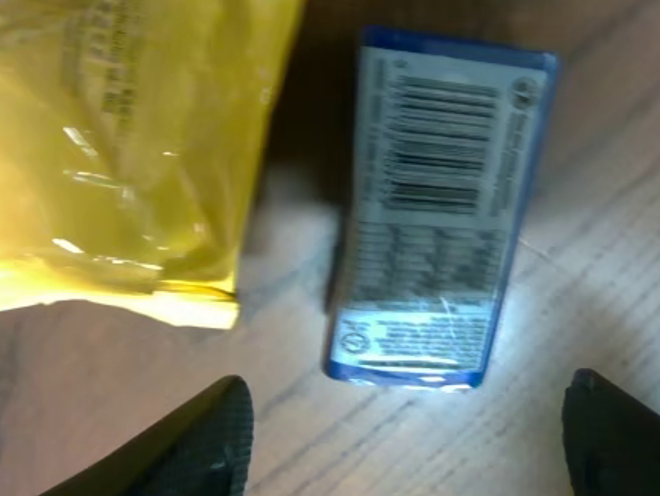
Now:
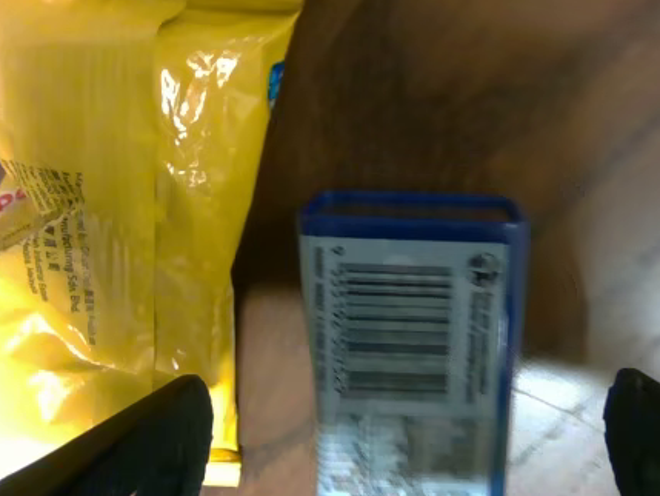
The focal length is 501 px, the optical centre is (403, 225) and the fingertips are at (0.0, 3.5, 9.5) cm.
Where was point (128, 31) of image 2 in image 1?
out of view
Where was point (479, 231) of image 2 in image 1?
[525, 58]
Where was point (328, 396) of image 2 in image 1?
[371, 207]
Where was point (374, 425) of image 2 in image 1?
[408, 237]
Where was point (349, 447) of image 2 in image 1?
[382, 257]
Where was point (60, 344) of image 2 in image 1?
[82, 148]
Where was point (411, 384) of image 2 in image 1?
[447, 197]
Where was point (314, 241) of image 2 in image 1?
[378, 52]
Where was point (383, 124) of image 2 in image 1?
out of view
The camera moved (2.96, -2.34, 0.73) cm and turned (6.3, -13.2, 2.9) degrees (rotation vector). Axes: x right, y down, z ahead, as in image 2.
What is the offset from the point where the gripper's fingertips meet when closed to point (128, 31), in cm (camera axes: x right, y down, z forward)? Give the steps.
In image 1: out of view, so can't triangulate
Depth by eye ≈ 8.4 cm
Right of the camera = (x − centre x) × depth / focal length = (128 − 403) × 8.4 / 501 = -4.6 cm
Down from the camera = (y − centre y) × depth / focal length = (31 − 225) × 8.4 / 501 = -3.3 cm
From the fingertips = (right, down, depth) − fingertips = (-4.6, -3.3, 8.4) − (0.0, 3.5, 9.5) = (-4.6, -6.8, -1.1) cm
Between the fingers? no
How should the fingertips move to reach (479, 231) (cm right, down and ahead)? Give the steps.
In image 1: (525, 58)
Lens distortion: small
With the camera's turn undone = (525, 58) rotated by (-6.3, 13.2, -2.9) degrees = (643, 97)
Parallax in x = 643 − 479 = 164 px
Pixels from centre = 643 − 403 = 240 px
Depth = (focal length × move right − pixels from centre × move ahead) / parallax = (501 × 2.96 − 240 × 0.73) / 164 = (1482.96 − 175.2) / 164 = 1307.76 / 164 = 8.0 cm
Right of the camera = (x − centre x) × depth / focal length = (479 − 403) × 8.0 / 501 = 1.2 cm
Down from the camera = (y − centre y) × depth / focal length = (231 − 225) × 8.0 / 501 = 0.1 cm
From the fingertips = (right, down, depth) − fingertips = (1.2, 0.1, 8.0) − (0.0, 3.5, 9.5) = (1.2, -3.4, -1.5) cm
Between the fingers? no
